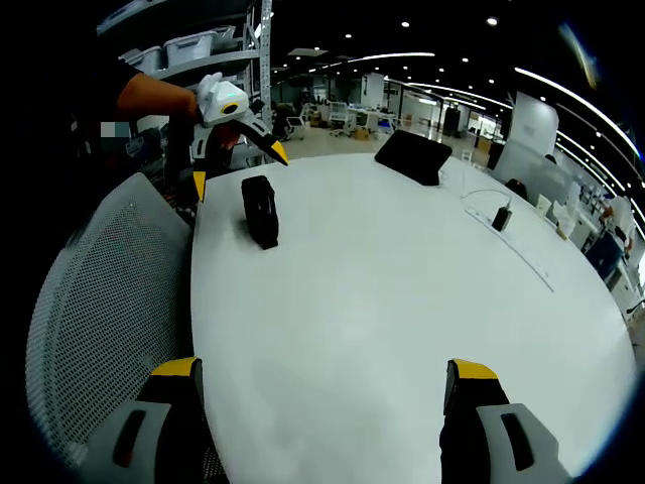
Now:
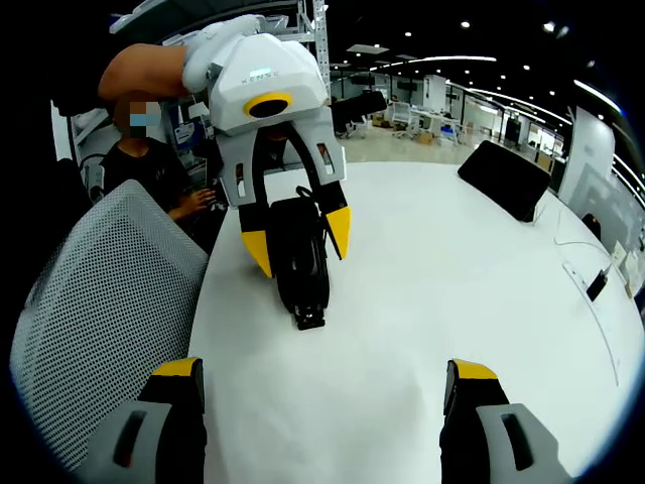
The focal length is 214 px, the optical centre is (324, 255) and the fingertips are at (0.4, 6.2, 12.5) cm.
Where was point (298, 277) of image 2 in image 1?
[261, 215]
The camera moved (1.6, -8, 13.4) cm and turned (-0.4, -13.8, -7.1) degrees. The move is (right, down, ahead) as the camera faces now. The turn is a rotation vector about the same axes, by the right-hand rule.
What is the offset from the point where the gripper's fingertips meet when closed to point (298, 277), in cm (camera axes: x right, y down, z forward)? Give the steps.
Same point in image 1: (261, 215)
Lens distortion: small
Corrected for the turn = (261, 215) rotated by (0.4, 13.8, 7.1) degrees = (319, 211)
Shift in y = 211 - 277 = -66 px
Pixels from centre = 211 - 255 = -44 px
Depth = (focal length × move down - pixels from centre × move ahead) / shift = (214 × (-8) - (-44) × 13.4) / (-66) = (-1712 - (-589.6)) / (-66) = -1122.4 / (-66) = 17.0 cm
Right of the camera = (x - centre x) × depth / focal length = (298 - 324) × 17.0 / 214 = -2.1 cm
Down from the camera = (y - centre y) × depth / focal length = (277 - 255) × 17.0 / 214 = 1.7 cm
From the fingertips = (right, down, depth) - fingertips = (-2.1, 1.7, 17.0) - (0.4, 6.2, 12.5) = (-2.5, -4.5, 4.5) cm
Is that point where the fingertips would close? no
